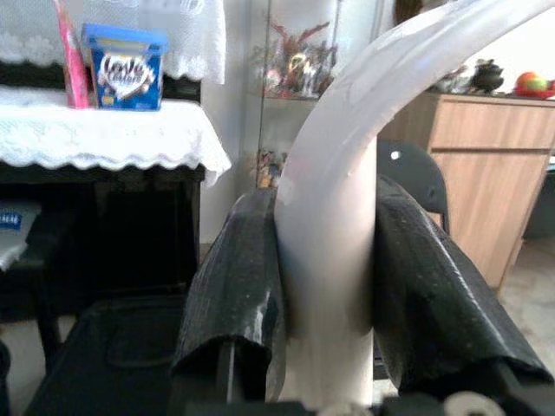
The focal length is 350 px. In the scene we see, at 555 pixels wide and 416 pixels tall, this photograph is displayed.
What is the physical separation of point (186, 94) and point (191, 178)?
0.322 m

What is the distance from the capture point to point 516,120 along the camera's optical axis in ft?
3.893

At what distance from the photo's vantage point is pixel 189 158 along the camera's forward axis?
0.811 metres

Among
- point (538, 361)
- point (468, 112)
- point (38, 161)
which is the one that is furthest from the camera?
point (468, 112)

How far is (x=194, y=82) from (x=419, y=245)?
106.7 centimetres

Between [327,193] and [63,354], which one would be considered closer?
[327,193]

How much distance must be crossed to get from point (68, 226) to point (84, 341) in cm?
29.0

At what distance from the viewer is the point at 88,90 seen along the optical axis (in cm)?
81.6

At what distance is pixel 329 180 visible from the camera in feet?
0.202

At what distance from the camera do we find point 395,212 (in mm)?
69

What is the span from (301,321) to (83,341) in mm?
969

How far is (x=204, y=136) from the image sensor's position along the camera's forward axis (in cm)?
80.9

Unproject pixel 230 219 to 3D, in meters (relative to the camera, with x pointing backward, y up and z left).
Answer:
(-0.075, -0.004, 0.010)

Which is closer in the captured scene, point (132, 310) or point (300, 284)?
point (300, 284)

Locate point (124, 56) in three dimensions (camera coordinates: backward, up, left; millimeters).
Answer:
(-789, 324, 344)

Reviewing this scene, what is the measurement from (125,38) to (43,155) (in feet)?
1.008

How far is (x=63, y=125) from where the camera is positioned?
2.413 ft

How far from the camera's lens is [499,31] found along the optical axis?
0.062m

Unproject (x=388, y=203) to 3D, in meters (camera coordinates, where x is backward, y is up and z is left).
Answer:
(-0.071, 0.000, -0.023)

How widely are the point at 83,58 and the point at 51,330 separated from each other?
0.655 meters

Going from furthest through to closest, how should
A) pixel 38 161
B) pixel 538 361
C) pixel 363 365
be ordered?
pixel 38 161
pixel 363 365
pixel 538 361

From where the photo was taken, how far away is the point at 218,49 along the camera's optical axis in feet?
3.303
